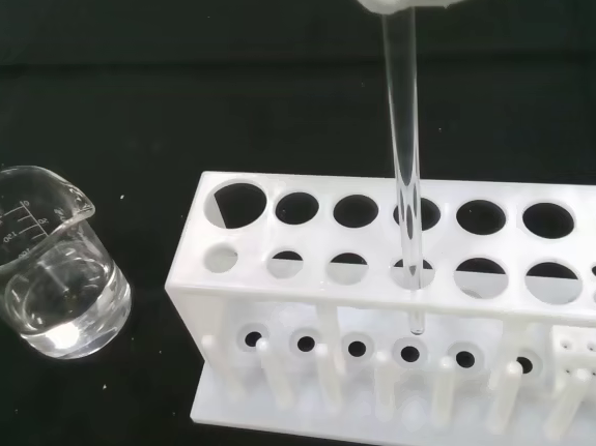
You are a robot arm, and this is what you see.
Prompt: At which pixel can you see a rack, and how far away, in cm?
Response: [306, 281], 28.0 centimetres

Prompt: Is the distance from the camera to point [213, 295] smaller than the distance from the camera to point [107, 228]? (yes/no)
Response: Yes

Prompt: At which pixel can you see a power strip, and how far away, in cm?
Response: No power strip in view, so I can't say.

